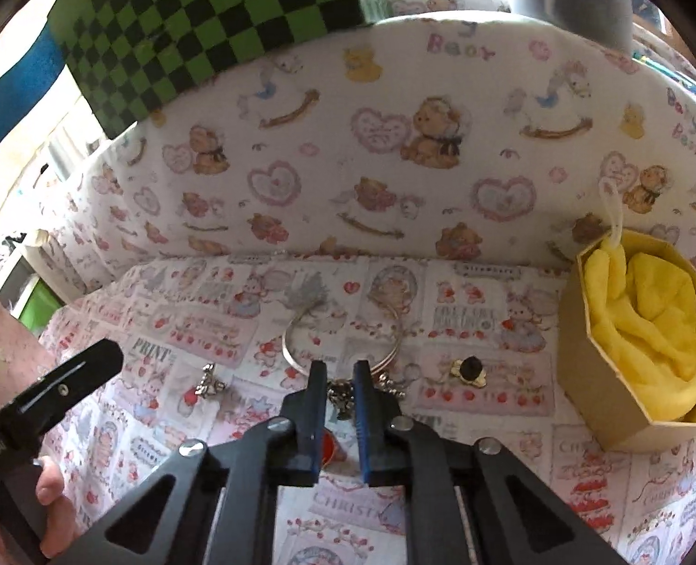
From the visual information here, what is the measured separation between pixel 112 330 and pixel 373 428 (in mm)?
280

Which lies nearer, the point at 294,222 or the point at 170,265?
the point at 294,222

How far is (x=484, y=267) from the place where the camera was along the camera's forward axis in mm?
165

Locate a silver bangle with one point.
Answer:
[294, 353]

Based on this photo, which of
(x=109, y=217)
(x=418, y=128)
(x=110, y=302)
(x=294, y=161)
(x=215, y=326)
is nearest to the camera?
(x=418, y=128)

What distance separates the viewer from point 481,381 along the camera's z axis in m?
0.123

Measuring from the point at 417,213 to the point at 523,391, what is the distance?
0.112m

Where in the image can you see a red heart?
(329, 444)

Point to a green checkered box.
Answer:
(191, 32)

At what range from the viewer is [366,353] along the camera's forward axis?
0.149 m

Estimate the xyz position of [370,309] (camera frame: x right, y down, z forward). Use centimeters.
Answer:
(1.3, 1.6, 16.7)

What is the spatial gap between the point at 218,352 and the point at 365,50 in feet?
0.607

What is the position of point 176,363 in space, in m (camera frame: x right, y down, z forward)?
(-0.117, 0.054, 0.165)

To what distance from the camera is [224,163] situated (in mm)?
156

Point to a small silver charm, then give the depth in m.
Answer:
(210,383), 0.150 m

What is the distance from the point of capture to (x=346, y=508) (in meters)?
0.097

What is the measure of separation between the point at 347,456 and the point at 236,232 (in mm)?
173

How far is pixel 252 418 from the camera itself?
13.4cm

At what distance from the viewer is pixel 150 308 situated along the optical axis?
0.213 m

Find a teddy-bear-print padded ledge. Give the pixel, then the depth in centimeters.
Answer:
[387, 143], 12.8 centimeters

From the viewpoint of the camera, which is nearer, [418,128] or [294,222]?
[418,128]

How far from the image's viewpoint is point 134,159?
160 mm
